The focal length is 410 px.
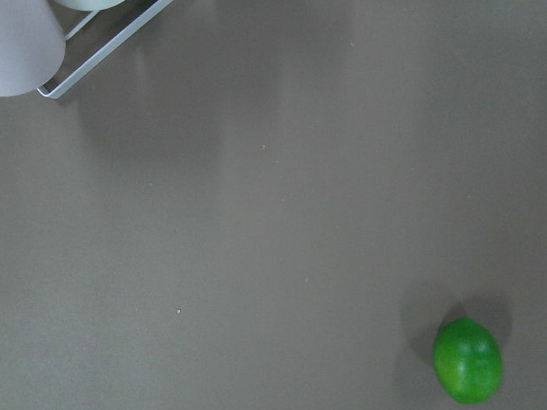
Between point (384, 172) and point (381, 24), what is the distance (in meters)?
0.12

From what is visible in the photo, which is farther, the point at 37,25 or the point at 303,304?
the point at 303,304

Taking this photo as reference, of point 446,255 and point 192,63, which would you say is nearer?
point 192,63

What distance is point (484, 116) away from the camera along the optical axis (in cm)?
34.1

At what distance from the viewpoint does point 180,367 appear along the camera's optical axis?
36.9cm

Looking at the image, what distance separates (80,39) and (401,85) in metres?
0.27

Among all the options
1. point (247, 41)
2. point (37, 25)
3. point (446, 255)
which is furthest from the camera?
point (446, 255)

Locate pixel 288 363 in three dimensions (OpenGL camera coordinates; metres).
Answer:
(0.013, -0.143, -0.369)

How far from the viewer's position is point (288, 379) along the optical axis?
37.1cm

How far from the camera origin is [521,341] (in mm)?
368

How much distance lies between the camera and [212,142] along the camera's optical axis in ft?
1.13

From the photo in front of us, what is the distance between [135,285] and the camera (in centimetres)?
35.9

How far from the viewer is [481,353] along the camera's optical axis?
0.33 m

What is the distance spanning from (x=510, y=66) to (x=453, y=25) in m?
0.06

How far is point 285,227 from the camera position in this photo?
35.3 centimetres

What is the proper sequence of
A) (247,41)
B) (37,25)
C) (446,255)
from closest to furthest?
(37,25) → (247,41) → (446,255)

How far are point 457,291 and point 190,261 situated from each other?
0.779ft

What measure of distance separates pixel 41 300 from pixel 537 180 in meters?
0.44

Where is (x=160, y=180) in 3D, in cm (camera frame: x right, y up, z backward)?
(-9.6, 2.1, -34.7)

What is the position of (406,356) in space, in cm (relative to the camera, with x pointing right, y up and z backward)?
(12.0, -13.7, -36.9)

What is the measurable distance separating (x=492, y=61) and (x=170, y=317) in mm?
348

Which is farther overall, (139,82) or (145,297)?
(145,297)

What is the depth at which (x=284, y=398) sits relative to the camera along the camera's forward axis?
373mm
